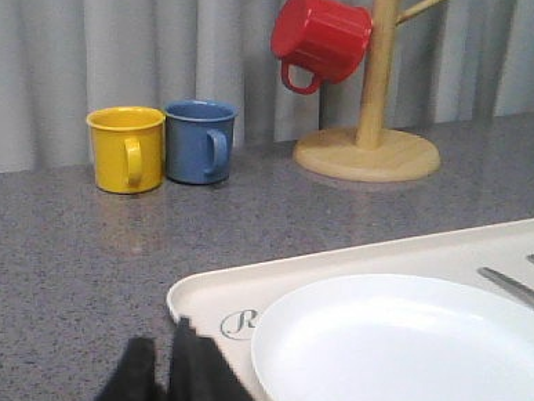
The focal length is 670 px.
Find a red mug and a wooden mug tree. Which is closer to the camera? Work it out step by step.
Red mug: pixel (319, 33), depth ≈ 62.0 cm
Wooden mug tree: pixel (374, 154), depth ≈ 70.4 cm
Comparison: 62.0 < 70.4
Answer: red mug
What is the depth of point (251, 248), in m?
0.537
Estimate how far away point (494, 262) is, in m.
0.505
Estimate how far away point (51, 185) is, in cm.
67.0
